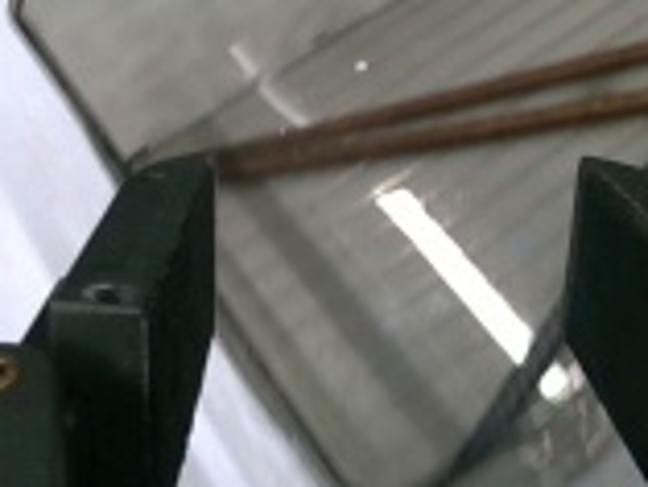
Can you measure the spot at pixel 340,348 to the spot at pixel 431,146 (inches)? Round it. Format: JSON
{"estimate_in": 3}
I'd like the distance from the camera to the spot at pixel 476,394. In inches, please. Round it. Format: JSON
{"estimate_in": 9}
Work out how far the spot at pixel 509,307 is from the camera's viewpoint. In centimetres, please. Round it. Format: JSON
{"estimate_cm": 24}
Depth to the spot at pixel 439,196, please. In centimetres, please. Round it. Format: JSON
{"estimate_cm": 26}
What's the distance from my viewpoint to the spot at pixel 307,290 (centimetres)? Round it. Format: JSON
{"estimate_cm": 25}
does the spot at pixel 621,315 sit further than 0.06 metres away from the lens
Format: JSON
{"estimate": true}
